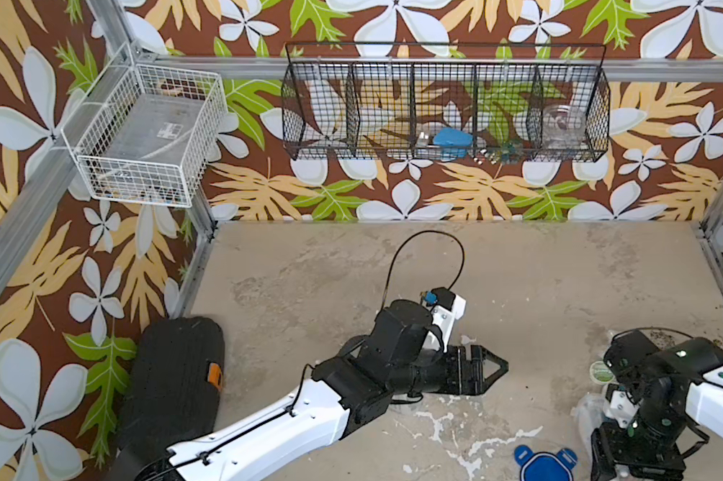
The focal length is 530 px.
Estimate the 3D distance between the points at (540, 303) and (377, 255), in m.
0.370
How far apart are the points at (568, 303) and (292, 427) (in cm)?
71.0
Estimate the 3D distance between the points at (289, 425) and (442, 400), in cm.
46.4
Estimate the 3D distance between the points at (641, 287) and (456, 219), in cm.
44.6
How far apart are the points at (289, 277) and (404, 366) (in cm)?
55.1
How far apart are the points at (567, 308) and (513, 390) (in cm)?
22.4
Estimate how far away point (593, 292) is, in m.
1.112
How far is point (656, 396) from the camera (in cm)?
60.1
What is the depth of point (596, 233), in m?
1.222
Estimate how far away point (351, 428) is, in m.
0.597
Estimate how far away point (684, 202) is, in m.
1.225
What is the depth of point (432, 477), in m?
0.872
